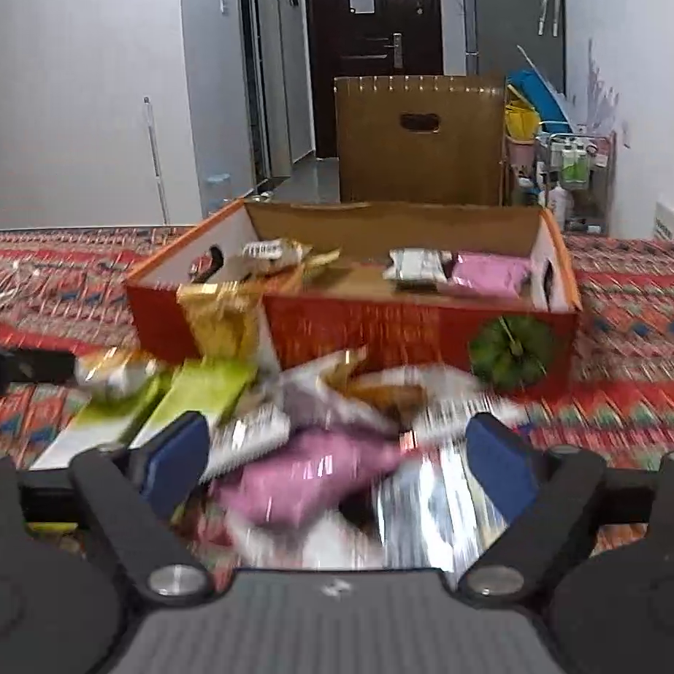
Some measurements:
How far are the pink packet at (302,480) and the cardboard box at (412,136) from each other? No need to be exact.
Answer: 103cm
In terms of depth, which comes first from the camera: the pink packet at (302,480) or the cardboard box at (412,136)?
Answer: the pink packet
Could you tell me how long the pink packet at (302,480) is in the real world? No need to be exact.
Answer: 8cm
